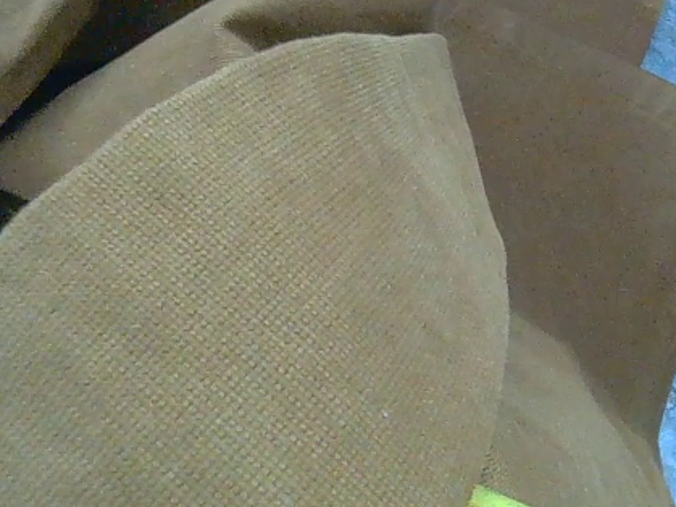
Please report the distance between the lens and the spot at (417, 498).
~0.065 meters.
Please tell me the depth of the spot at (25, 149) as seen from the camera.
~0.191 meters.
Could you estimate how far the spot at (129, 338) is from the camera?
~0.062 meters.
Distance of the spot at (162, 10) from the lens?
~0.188 meters.
Could you estimate how far the spot at (134, 365) is from the camera?
~0.061 meters.
Tell me the distance from the viewpoint to the spot at (321, 425).
~0.063 meters.
What's the distance between the spot at (321, 2) and the spot at (25, 149)?
~0.097 meters.
What's the distance between the spot at (134, 365) and the spot at (321, 425)?
~0.019 meters.
